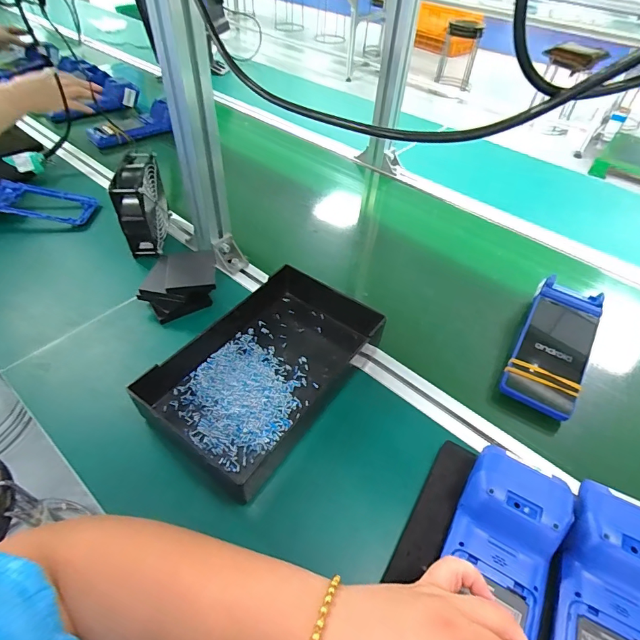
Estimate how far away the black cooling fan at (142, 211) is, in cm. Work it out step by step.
Edges: (128, 152), (154, 256)
Physical size ≈ 16.4 cm
Size in pixels = √((154 - 128)² + (256 - 152)²) = 107 px
Focal length ≈ 400 px
Depth = focal length × physical size / size in pixels = 400 × 16.4 / 107 = 61.3 cm
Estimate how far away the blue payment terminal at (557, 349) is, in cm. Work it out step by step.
Edges: (602, 293), (558, 422)
Physical size ≈ 17.9 cm
Size in pixels = √((602 - 558)² + (422 - 293)²) = 136 px
Depth = focal length × physical size / size in pixels = 400 × 17.9 / 136 = 52.6 cm
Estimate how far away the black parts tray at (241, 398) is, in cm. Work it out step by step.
Edges: (335, 289), (188, 456)
Physical size ≈ 26.4 cm
Size in pixels = √((335 - 188)² + (456 - 289)²) = 222 px
Depth = focal length × physical size / size in pixels = 400 × 26.4 / 222 = 47.6 cm
